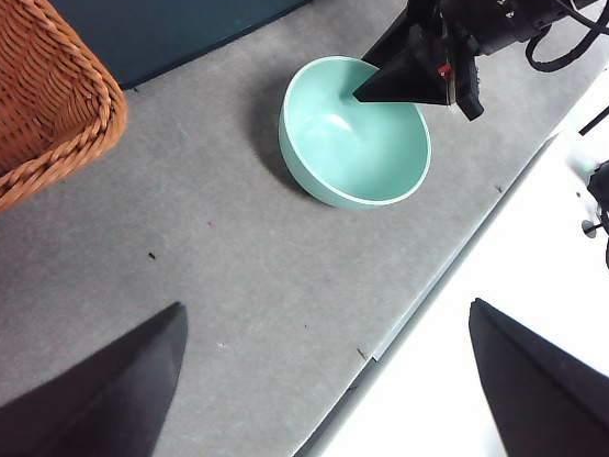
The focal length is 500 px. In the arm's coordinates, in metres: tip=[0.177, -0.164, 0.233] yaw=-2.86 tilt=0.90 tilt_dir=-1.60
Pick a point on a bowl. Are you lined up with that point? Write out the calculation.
Bowl: pixel (357, 154)
Going straight down, the gripper lands at: (203, 400)
Error right in the picture ≈ 0.102 m
Error up in the picture ≈ 0.190 m
Picture right, in the arm's axes = (cos(yaw), sin(yaw)) = (cos(-2.86), sin(-2.86)) = (-0.961, -0.278)
Picture up, in the arm's axes = (-sin(yaw), cos(yaw)) = (0.278, -0.961)
Move = error right * picture right + error up * picture up = 0.102 * (-0.961, -0.278) + 0.190 * (0.278, -0.961) = (-0.045, -0.211) m
Goal = tip + move = (0.177, -0.164) + (-0.045, -0.211) = (0.132, -0.375) m
Distance to move = sqrt((-0.045)^2 + (-0.211)^2) = 0.216 m
Lined up (within 0.02 m)? 0.216 >= 0.02, so no
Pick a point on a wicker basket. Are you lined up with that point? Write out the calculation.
Wicker basket: pixel (47, 104)
Going straight down, the gripper lands at: (203, 400)
Error right in the picture ≈ -0.116 m
Error up in the picture ≈ 0.160 m
Picture right, in the arm's axes = (cos(yaw), sin(yaw)) = (cos(-2.86), sin(-2.86)) = (-0.961, -0.278)
Picture up, in the arm's axes = (-sin(yaw), cos(yaw)) = (0.278, -0.961)
Move = error right * picture right + error up * picture up = -0.116 * (-0.961, -0.278) + 0.160 * (0.278, -0.961) = (0.156, -0.122) m
Goal = tip + move = (0.177, -0.164) + (0.156, -0.122) = (0.333, -0.286) m
Distance to move = sqrt(0.156^2 + (-0.122)^2) = 0.198 m
Lined up (within 0.02 m)? 0.198 >= 0.02, so no
